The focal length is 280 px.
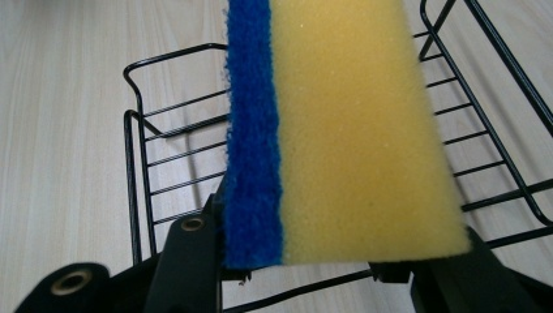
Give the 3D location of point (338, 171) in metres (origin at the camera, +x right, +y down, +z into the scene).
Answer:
(0.014, 0.004, 0.065)

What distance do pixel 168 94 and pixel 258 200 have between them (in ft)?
0.638

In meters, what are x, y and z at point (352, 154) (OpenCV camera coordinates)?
(0.018, 0.000, 0.066)

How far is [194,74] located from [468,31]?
213 millimetres

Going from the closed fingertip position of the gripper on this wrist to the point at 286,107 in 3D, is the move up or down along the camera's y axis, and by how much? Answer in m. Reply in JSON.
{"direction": "up", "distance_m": 0.018}

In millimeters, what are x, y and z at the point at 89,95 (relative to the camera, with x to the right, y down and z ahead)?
(-160, -52, 242)

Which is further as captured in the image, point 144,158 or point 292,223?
point 144,158

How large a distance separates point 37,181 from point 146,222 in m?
0.103

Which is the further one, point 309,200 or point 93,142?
point 93,142

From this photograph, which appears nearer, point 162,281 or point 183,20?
point 162,281

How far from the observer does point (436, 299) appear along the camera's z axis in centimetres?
6.2

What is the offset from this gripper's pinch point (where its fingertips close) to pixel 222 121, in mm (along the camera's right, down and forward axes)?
(-49, -32, 101)

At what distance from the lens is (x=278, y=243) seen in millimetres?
62

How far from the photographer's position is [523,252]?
159 mm

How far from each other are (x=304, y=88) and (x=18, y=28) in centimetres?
35.8

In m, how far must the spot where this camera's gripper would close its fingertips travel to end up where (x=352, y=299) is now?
0.099

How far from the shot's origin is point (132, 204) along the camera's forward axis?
0.155 m

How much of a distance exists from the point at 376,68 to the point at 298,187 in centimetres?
3.6

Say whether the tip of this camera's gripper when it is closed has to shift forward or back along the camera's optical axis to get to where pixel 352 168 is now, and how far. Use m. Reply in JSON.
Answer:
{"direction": "back", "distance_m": 0.047}

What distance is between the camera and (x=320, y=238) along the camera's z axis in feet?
0.202

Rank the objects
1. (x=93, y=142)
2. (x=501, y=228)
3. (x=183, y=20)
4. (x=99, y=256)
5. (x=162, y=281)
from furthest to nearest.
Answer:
1. (x=183, y=20)
2. (x=93, y=142)
3. (x=99, y=256)
4. (x=501, y=228)
5. (x=162, y=281)

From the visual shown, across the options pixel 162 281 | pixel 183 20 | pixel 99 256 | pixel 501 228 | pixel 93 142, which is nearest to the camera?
pixel 162 281

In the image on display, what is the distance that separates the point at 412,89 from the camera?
2.72 inches

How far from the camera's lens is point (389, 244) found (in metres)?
0.060

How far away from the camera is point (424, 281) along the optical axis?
66 mm

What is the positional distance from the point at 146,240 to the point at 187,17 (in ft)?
0.637

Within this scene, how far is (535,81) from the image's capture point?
0.191 meters
